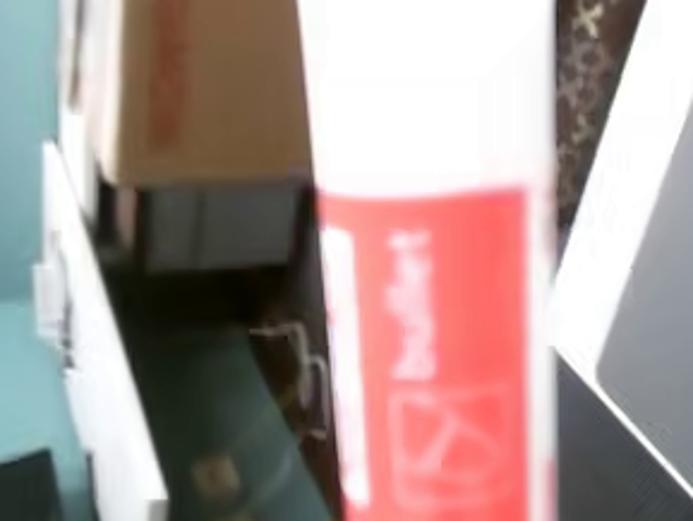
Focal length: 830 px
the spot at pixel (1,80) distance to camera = 265 cm
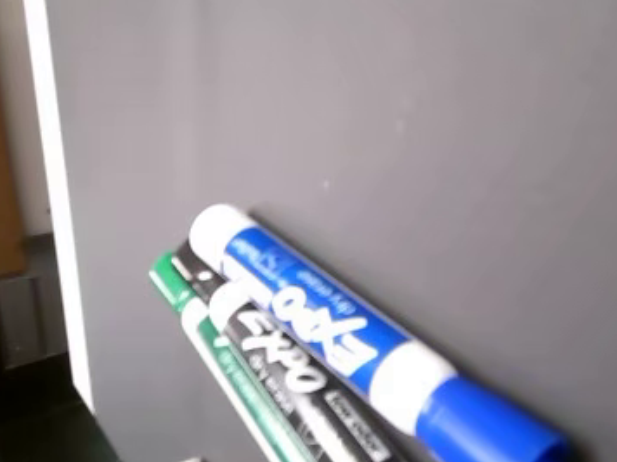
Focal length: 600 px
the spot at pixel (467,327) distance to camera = 12 cm
